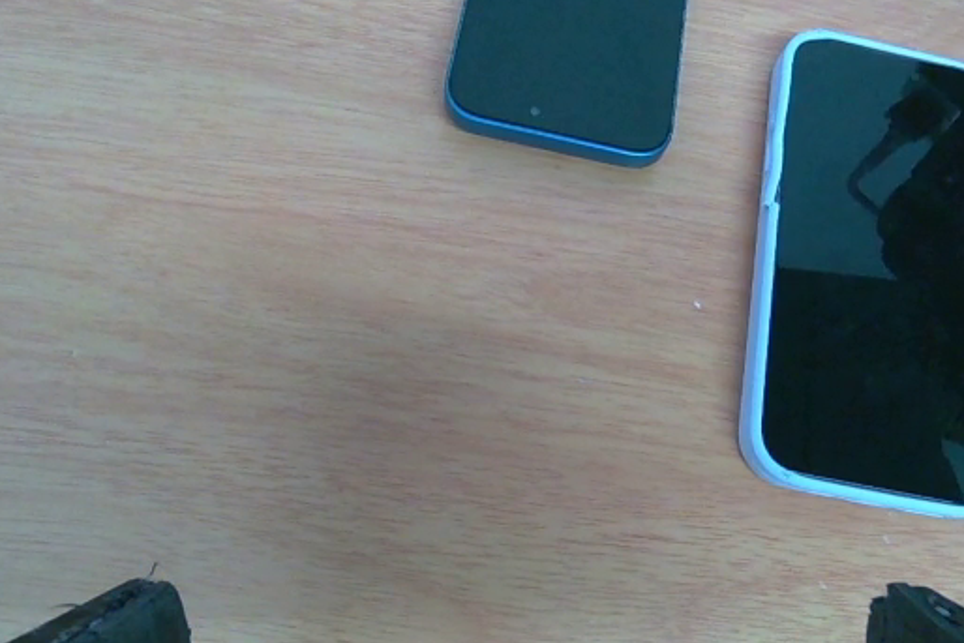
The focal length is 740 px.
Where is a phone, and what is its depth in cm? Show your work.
Pixel: (569, 45)
Opposite edges: (461, 22), (680, 47)
Size in the image = √((680 - 461)² + (47 - 22)²) = 220 px
Actual size ≈ 7.1 cm
Depth = focal length × actual size / size in the image = 740 × 7.1 / 220 = 23.9 cm
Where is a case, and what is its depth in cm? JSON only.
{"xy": [764, 465], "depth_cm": 19.9}
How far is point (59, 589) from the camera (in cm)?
18.0
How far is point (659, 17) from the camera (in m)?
0.238
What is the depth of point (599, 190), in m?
0.228
